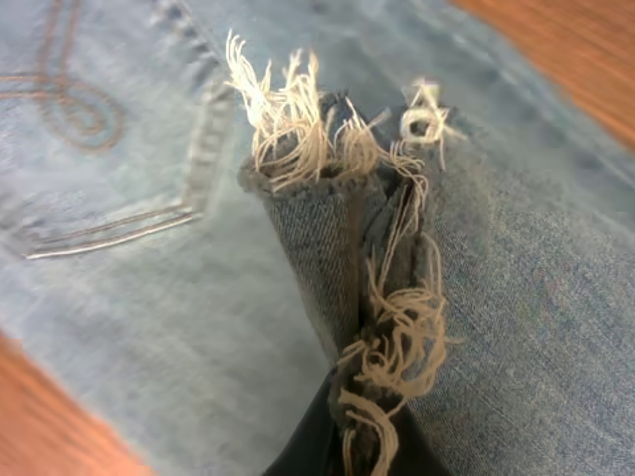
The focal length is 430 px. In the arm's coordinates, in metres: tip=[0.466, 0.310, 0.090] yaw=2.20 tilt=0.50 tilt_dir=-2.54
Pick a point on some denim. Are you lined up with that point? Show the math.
Denim: at (156, 284)
Going straight down, the gripper lands at: (354, 330)
Gap right in the image ≈ -0.087 m
Gap up in the image ≈ 0.019 m
Image right, in the arm's axes = (cos(yaw), sin(yaw)) = (cos(2.20), sin(2.20)) = (-0.589, 0.808)
Image up, in the arm's axes = (-sin(yaw), cos(yaw)) = (-0.808, -0.589)
Move = gap right * image right + gap up * image up = -0.087 * (-0.589, 0.808) + 0.019 * (-0.808, -0.589) = (0.036, -0.081) m
Goal = tip + move = (0.466, 0.310) + (0.036, -0.081) = (0.502, 0.229) m
Length of the move = sqrt(0.036^2 + (-0.081)^2) = 0.089 m
Lined up (within 0.02 m)? 0.089 >= 0.02, so no
